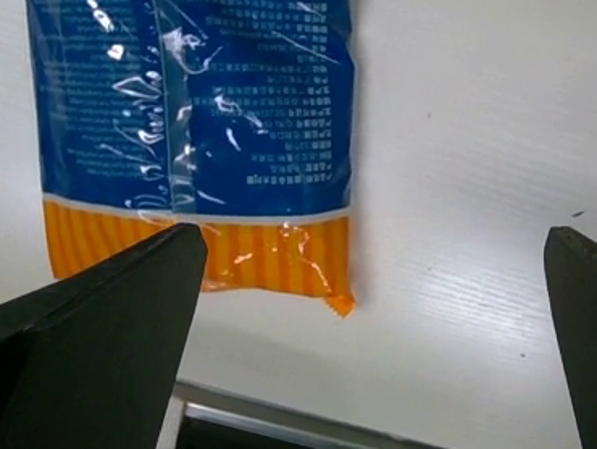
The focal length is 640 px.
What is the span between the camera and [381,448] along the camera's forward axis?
40.2 centimetres

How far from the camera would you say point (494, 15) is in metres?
0.319

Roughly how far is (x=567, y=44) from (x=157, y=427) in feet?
0.928

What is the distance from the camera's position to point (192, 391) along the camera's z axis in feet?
1.380

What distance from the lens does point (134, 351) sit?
121mm

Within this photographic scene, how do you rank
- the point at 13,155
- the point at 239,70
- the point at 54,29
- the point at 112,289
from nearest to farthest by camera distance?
the point at 112,289
the point at 239,70
the point at 54,29
the point at 13,155

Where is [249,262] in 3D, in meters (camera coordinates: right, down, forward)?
(-0.025, 0.019, 0.347)

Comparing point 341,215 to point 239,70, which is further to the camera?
point 341,215

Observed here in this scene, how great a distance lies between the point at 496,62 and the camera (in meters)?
0.325

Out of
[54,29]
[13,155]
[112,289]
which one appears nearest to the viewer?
[112,289]

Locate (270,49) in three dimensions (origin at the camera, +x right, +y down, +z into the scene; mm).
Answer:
(-14, -88, 315)

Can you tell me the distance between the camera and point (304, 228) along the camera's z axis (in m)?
0.338

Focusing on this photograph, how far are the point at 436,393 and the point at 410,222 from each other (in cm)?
11.0

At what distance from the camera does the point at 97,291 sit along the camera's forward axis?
0.108 m

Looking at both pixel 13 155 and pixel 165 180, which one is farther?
pixel 13 155

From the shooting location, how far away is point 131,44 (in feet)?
1.050

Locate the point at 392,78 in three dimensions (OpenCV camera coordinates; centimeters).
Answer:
(5.2, -8.0, 33.9)

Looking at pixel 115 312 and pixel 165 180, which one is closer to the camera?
pixel 115 312

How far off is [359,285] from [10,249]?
213mm

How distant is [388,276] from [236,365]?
0.112m

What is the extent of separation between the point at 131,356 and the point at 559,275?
0.286 feet

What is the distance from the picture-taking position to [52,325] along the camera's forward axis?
9.5 centimetres

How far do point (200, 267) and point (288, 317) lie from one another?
0.788 ft
